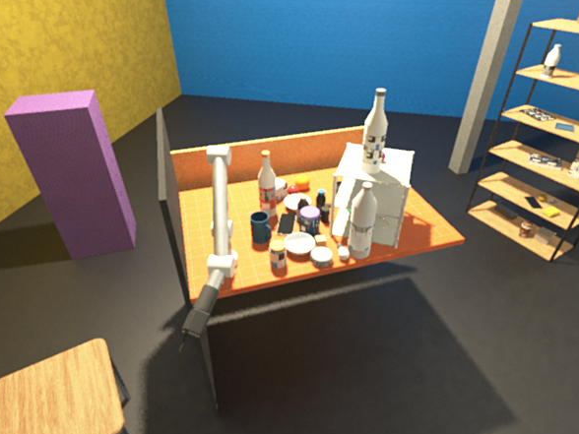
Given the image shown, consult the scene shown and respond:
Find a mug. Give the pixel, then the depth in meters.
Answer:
(261, 228), 1.476 meters

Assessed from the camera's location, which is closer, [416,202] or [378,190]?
[378,190]

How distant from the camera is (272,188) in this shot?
5.201ft

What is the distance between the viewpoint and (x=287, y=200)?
1731 millimetres

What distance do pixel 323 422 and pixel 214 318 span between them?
33.26 inches

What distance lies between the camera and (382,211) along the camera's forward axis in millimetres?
1447

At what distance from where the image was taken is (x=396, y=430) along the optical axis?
1713mm

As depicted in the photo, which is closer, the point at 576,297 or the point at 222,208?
the point at 222,208

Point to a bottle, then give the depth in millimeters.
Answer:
(361, 222), 1346 millimeters

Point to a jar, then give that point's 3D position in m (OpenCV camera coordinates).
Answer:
(278, 254), at (-0.041, 0.136, 1.361)

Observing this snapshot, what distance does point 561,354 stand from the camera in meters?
2.02

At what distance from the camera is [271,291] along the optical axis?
237.8 centimetres

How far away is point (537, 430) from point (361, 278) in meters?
1.15

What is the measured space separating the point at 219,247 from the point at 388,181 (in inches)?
25.85

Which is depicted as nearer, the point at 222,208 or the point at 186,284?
the point at 222,208

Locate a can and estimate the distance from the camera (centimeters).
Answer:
(321, 257), 140.6 centimeters

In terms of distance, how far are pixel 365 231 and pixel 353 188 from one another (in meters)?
0.27

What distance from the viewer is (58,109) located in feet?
6.71

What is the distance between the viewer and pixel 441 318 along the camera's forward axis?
7.248 ft

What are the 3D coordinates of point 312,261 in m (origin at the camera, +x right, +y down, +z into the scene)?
(0.088, 0.167, 1.415)

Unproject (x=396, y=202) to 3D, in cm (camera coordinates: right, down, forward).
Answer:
(42.8, -6.0, 149.5)
